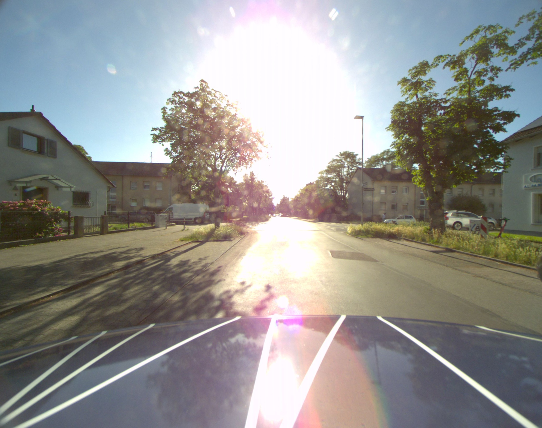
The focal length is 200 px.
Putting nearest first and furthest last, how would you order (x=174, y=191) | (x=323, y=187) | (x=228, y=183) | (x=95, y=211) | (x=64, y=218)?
(x=64, y=218) < (x=95, y=211) < (x=174, y=191) < (x=228, y=183) < (x=323, y=187)

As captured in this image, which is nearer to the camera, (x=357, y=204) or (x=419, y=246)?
(x=419, y=246)

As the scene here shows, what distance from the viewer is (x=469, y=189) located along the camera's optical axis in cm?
3495

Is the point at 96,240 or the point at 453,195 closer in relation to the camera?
the point at 96,240

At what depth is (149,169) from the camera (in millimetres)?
34886

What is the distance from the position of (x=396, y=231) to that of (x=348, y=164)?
37.7 meters

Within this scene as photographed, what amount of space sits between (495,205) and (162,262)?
171ft

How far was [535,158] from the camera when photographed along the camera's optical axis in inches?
469

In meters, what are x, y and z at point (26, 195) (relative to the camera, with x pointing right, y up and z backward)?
(-11.91, 0.91, -10.15)

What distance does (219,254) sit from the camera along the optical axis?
799cm

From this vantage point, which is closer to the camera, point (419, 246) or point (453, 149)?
point (453, 149)

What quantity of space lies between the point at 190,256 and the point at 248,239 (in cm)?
503

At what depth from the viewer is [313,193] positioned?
4636 cm

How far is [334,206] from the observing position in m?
38.2

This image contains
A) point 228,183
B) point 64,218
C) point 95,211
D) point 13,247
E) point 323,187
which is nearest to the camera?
point 13,247

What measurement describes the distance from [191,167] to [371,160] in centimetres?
5588

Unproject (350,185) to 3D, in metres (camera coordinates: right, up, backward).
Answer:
(16.61, 5.92, -41.89)

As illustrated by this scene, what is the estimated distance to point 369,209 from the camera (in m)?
34.7

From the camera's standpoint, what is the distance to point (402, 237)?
11.4m

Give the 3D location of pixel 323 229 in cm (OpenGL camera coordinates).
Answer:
(504, -144, -1933)

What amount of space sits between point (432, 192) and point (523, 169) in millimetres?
8264

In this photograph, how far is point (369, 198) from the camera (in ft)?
114

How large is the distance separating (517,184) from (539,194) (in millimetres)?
1345
